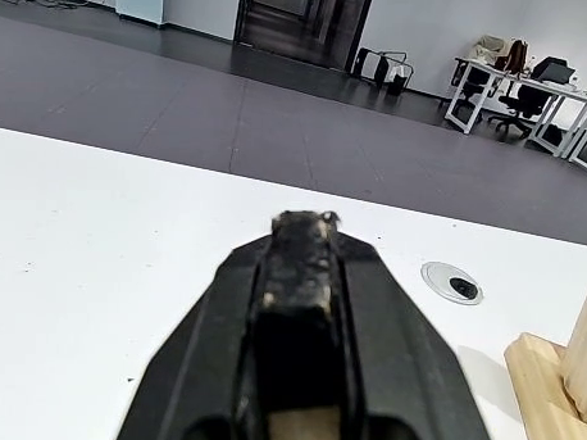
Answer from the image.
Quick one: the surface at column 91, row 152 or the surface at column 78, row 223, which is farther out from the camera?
The surface at column 91, row 152
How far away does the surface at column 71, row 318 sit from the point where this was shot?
Around 24.1 cm
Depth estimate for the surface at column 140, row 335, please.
Around 24.0 cm
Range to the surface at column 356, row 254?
Around 7.6 cm
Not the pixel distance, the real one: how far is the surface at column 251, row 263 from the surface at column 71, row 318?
Around 20.9 cm
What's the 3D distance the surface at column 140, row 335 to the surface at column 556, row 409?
Around 25.9 cm
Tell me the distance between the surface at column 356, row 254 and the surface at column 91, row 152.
Around 42.6 cm
